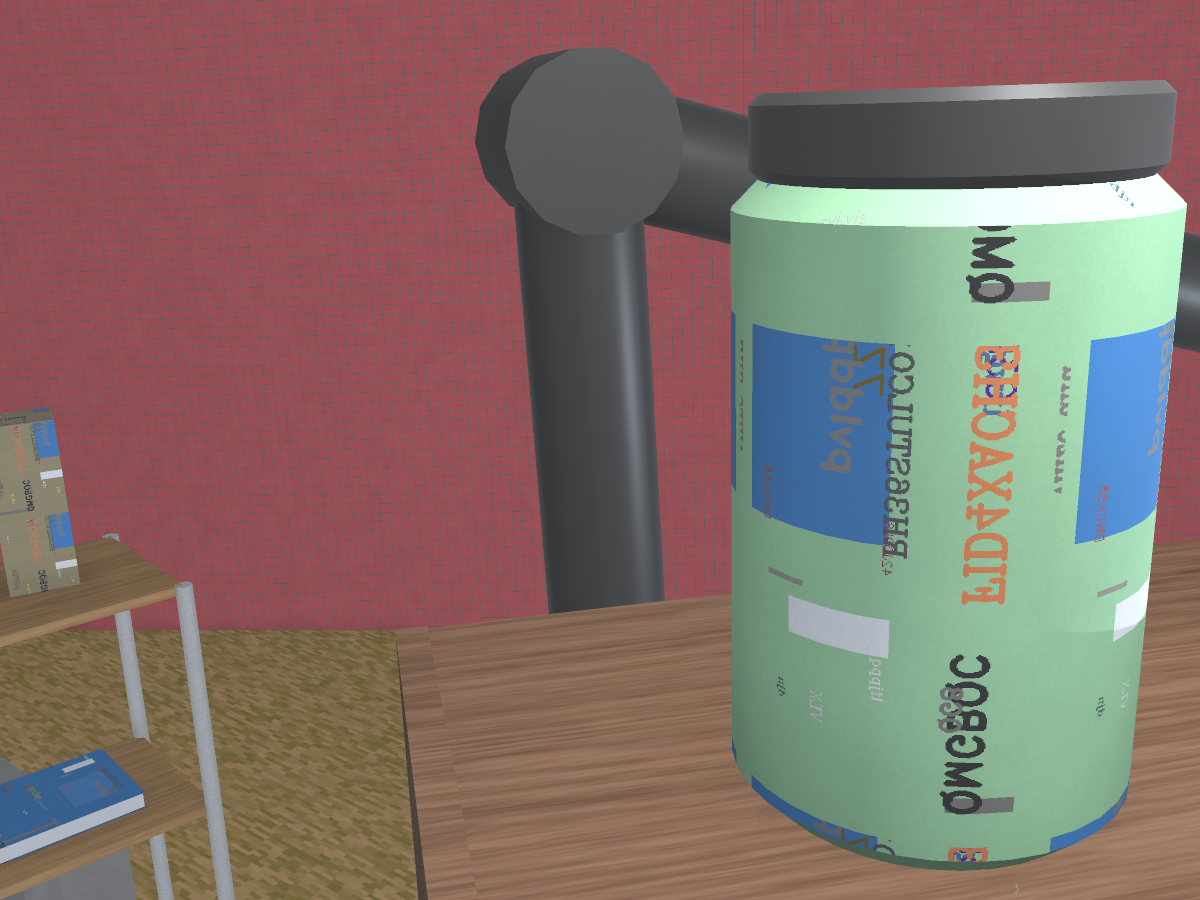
How far off is the jar at pixel x=948, y=458 from whoever took this picture?
A: 11 cm
B: 34 cm
C: 19 cm
Answer: C
Estimate how far from the lens the spot at pixel x=1134, y=760 is.
A: 53 cm
B: 25 cm
C: 12 cm
D: 113 cm
Answer: B
Straight-line distance, the jar at pixel x=948, y=458 to the spot at pixel x=1134, y=760?
A: 10 cm
B: 15 cm
Answer: A
The spot at pixel x=242, y=876 and the spot at pixel x=7, y=134: which one is nearer to the camera?
A: the spot at pixel x=7, y=134
B: the spot at pixel x=242, y=876
Answer: B
What's the distance to the spot at pixel x=944, y=759 from the camera position?
A: 41 cm
B: 21 cm
Answer: B
Range to the spot at pixel x=13, y=300?
A: 200 cm
B: 367 cm
C: 109 cm
D: 59 cm
Answer: B
